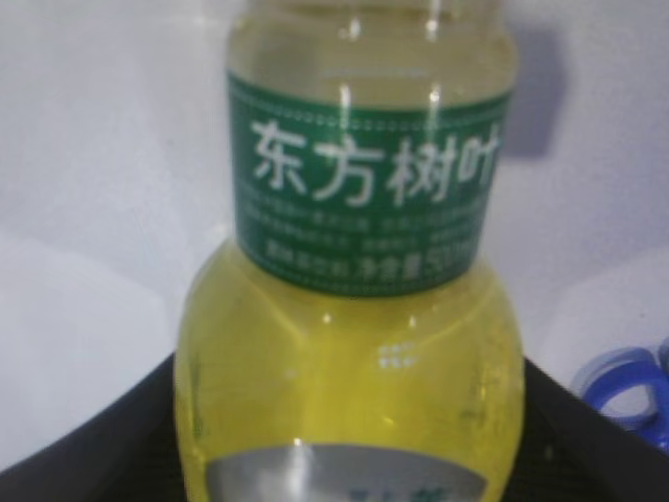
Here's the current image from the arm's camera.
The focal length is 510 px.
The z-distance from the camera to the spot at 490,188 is 11.8 cm.
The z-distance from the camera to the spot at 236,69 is 10.5 cm.
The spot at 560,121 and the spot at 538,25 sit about 2.1 cm from each other.
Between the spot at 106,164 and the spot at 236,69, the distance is 3.9 cm.
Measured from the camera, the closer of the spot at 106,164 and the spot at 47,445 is the spot at 106,164.
